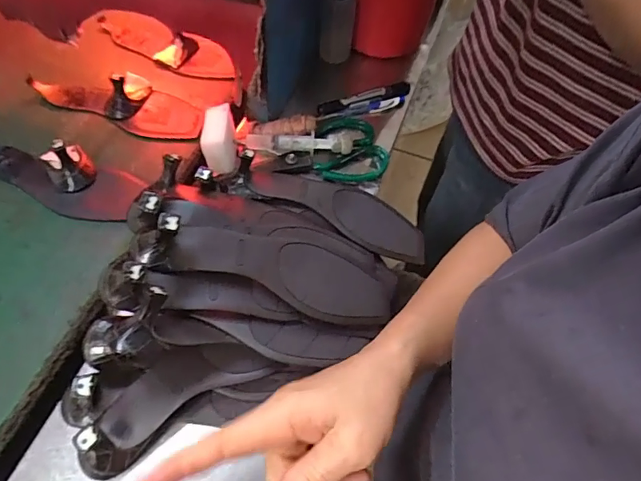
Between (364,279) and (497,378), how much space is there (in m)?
0.209

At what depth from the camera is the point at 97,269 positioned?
49.7 cm

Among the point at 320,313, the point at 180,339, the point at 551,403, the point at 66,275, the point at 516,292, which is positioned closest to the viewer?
the point at 551,403

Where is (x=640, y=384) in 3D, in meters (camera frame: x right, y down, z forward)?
(0.137, 0.062, 0.197)

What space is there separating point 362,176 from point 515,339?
33.6cm

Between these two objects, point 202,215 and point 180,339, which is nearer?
point 180,339

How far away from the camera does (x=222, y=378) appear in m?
0.404

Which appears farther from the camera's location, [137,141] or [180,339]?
[137,141]

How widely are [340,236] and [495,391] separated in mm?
261

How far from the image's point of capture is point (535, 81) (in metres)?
0.526

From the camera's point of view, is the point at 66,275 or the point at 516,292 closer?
the point at 516,292

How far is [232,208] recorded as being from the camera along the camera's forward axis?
47.2cm

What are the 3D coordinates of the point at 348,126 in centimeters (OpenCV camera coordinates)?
(3.8, -15.1, 61.1)

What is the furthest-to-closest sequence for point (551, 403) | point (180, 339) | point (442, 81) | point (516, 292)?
1. point (442, 81)
2. point (180, 339)
3. point (516, 292)
4. point (551, 403)

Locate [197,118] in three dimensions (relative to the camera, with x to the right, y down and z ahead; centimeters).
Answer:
(-16.8, -16.6, 62.6)

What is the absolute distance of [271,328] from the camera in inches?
16.40

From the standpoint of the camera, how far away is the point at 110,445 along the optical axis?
0.372 meters

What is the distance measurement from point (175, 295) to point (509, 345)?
0.887 feet

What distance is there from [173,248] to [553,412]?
0.314m

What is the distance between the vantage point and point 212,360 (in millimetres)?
412

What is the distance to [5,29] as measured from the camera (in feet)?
2.052

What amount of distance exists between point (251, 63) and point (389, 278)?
33.5cm

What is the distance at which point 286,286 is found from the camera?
1.396 feet
